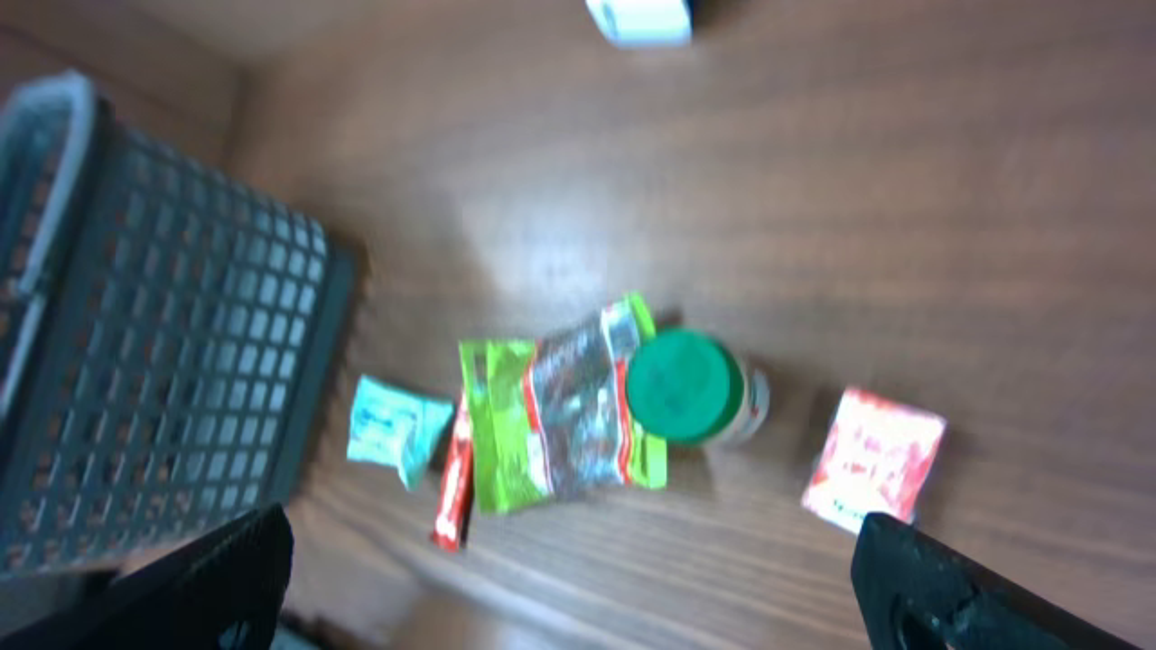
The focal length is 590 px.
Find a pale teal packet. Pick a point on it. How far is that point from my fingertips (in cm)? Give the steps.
Where the fingertips would meet: at (571, 538), depth ≈ 9.5 cm
Pale teal packet: at (400, 421), depth ≈ 54.0 cm
Forward = object depth − fingertip depth = 54.0 − 9.5 = 44.5 cm
Right of the fingertips ≈ -15.9 cm
Down from the fingertips ≈ 5.6 cm
Straight-line distance = √(forward² + right² + down²) = √(44.5² + (-15.9)² + 5.6²) = 47.6 cm
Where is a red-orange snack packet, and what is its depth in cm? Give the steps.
Location: (885, 436)
Edge pixels: (850, 529), (894, 403)
Apparent size = √((894 − 850)² + (529 − 403)²) = 133 px
True size ≈ 7.4 cm
Distance = focal length × true size / apparent size = 590 × 7.4 / 133 = 32.8 cm
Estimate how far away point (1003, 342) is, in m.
0.325
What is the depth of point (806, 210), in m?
0.402
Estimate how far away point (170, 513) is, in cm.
53.8
